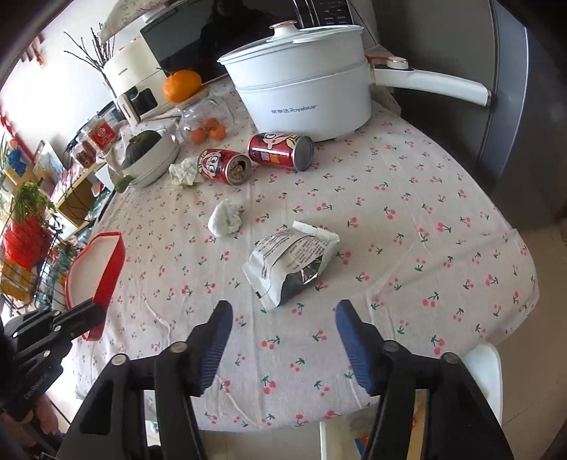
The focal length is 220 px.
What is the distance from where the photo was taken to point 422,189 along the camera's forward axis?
0.722ft

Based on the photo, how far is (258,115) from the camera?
293 mm

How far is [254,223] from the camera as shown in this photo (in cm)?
27.1

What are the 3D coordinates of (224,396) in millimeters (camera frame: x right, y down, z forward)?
(-59, 143, 170)

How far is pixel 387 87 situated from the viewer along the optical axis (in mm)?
392

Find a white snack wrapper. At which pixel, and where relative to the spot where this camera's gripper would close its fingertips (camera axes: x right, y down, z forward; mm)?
[291,262], offset (4, -24, 66)

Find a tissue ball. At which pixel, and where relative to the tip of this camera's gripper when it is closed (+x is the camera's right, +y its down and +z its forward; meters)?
[225, 221], offset (-0.074, -0.070, 0.132)

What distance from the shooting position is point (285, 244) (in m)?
0.205

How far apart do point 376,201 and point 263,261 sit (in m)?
0.145

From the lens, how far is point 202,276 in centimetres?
25.2

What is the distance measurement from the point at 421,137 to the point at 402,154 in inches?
2.62

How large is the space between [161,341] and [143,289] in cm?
9.4

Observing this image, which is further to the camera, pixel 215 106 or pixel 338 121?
pixel 215 106

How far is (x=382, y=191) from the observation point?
23.6 cm

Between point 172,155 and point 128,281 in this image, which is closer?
point 128,281

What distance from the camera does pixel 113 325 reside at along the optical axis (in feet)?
0.817

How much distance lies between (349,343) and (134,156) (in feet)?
1.743

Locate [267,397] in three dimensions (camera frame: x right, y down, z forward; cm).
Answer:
(-1.6, 13.3, 16.2)

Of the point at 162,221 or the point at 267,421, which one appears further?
the point at 162,221
